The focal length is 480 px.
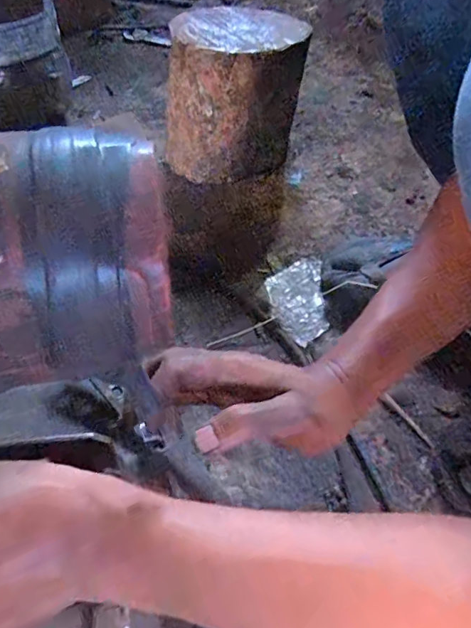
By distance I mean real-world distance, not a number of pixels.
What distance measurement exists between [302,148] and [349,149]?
80 millimetres

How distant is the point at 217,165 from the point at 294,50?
0.184 m

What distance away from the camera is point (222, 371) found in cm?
30.0

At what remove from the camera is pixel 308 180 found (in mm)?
710

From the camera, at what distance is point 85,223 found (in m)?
0.159

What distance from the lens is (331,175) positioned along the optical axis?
719 mm

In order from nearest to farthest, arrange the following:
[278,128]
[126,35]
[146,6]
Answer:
[278,128], [126,35], [146,6]

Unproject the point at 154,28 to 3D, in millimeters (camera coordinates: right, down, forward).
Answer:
(-203, -719, 1097)

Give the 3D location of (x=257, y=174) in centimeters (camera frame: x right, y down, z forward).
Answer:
(3.3, -21.6, 71.0)

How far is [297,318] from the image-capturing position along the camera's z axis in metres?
0.534

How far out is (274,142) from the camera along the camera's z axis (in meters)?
0.707

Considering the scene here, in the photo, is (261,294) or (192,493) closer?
(192,493)

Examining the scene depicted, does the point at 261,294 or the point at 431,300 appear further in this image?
the point at 261,294

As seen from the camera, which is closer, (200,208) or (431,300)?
(431,300)

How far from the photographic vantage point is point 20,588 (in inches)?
9.51

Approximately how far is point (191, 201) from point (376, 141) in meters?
0.347

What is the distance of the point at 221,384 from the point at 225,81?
0.430 meters

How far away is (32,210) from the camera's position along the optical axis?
153mm

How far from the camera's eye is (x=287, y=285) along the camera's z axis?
560 millimetres

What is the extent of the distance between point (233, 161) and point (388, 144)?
0.290m

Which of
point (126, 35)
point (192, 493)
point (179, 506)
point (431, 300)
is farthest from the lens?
point (126, 35)

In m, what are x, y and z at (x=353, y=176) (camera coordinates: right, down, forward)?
(0.180, -0.213, 0.716)

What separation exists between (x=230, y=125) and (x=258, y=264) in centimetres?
19.5
